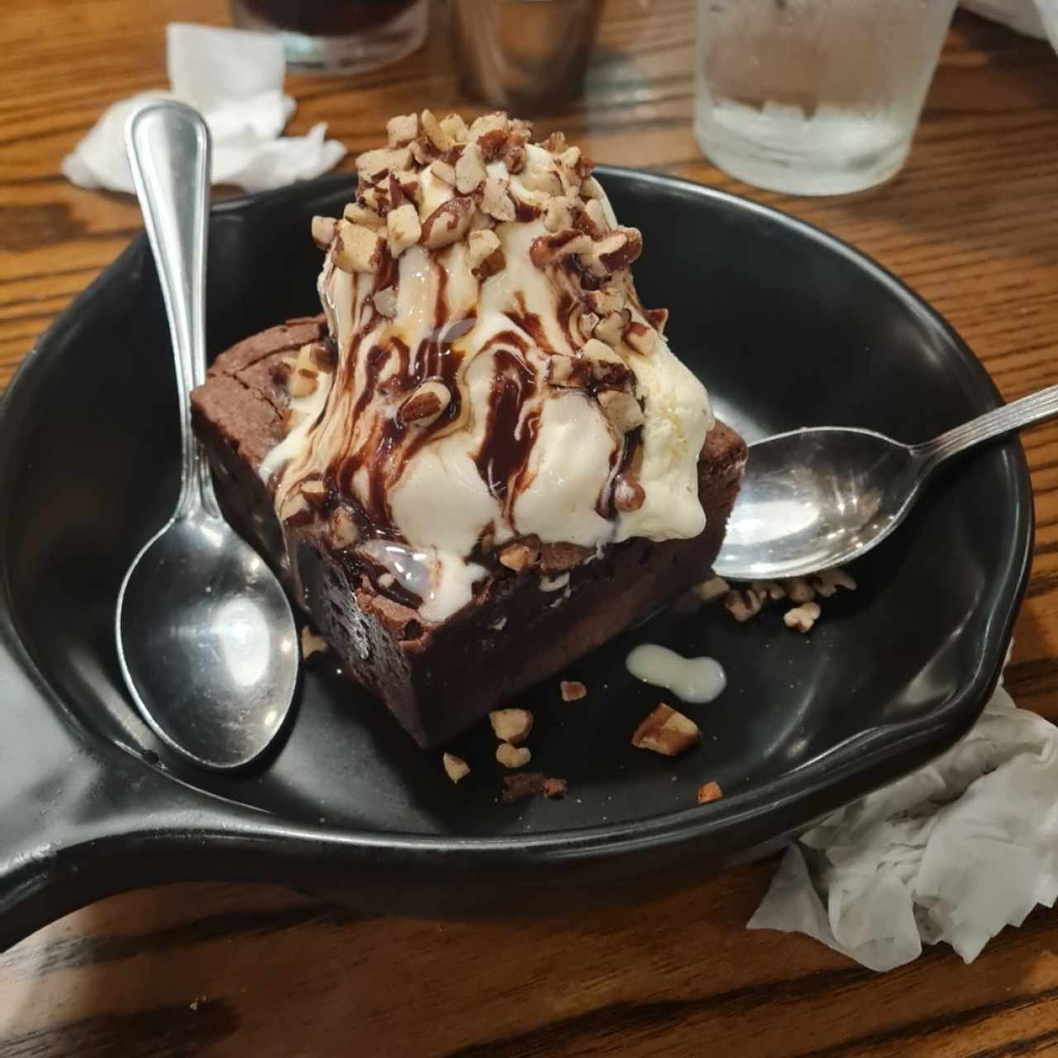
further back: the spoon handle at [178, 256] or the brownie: The spoon handle.
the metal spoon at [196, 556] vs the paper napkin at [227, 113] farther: The paper napkin.
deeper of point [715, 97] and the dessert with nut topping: Point [715, 97].
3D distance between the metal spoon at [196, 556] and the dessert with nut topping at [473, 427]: 0.07 m.
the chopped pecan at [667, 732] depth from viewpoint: 0.31 m.
